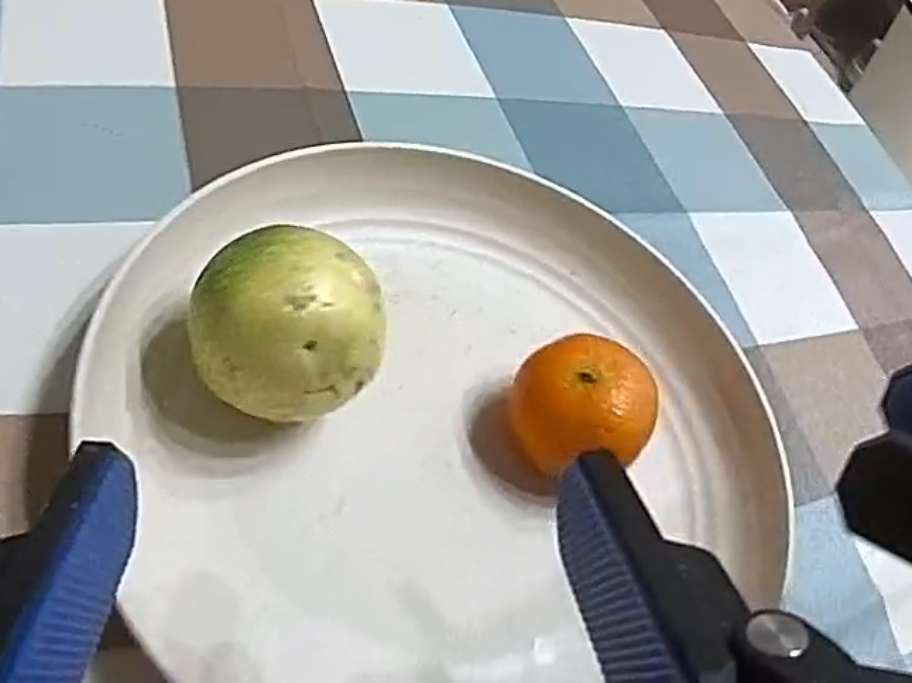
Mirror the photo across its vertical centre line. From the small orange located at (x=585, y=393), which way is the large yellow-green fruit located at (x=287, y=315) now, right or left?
right

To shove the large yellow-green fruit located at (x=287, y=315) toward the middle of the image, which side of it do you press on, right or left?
left

